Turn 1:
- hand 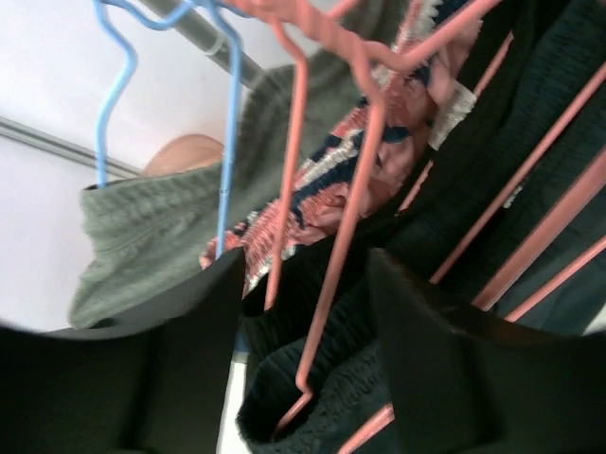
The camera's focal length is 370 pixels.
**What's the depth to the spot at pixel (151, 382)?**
6.3 centimetres

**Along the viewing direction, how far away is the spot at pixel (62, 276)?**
75.1 centimetres

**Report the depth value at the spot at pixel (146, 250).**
26.7 centimetres

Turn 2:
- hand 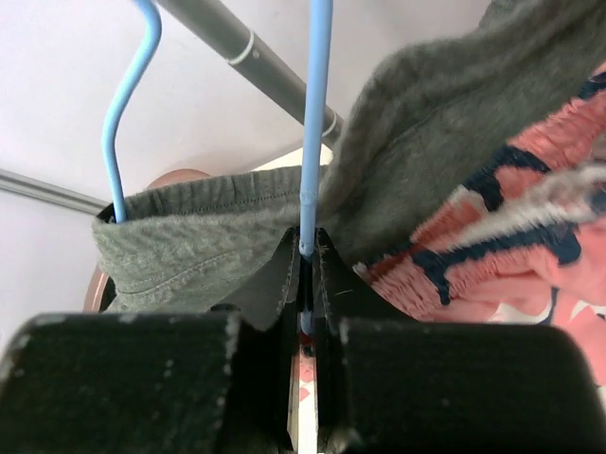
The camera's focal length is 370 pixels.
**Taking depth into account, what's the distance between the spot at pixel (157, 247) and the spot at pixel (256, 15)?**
34.7 centimetres

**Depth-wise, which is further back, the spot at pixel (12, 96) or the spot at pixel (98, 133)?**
The spot at pixel (98, 133)

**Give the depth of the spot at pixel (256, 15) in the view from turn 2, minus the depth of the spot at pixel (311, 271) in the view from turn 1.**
21.9 centimetres

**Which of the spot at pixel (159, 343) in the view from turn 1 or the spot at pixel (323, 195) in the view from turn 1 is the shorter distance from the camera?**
The spot at pixel (159, 343) in the view from turn 1

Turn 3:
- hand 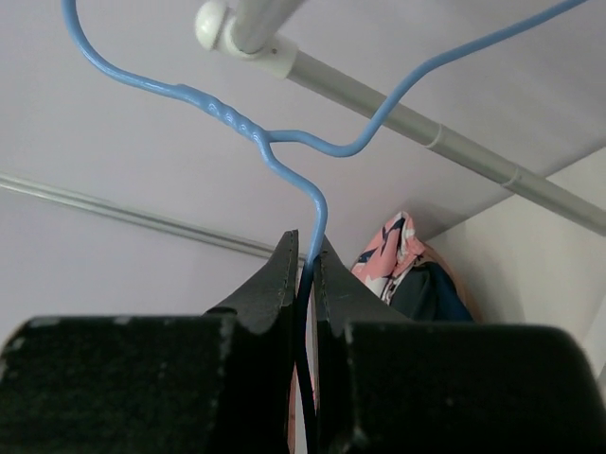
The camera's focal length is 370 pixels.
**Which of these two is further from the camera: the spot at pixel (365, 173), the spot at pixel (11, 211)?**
The spot at pixel (11, 211)

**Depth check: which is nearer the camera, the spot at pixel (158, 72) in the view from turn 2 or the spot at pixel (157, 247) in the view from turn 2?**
The spot at pixel (157, 247) in the view from turn 2

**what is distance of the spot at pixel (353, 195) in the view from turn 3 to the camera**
68.7 centimetres

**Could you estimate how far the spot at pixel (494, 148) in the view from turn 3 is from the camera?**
54.6 centimetres

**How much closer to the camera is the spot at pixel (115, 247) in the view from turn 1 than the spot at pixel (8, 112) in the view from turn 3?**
34.1 centimetres

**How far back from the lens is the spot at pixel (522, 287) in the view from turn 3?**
57.0 centimetres

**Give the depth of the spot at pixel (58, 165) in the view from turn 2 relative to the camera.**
67.9 centimetres

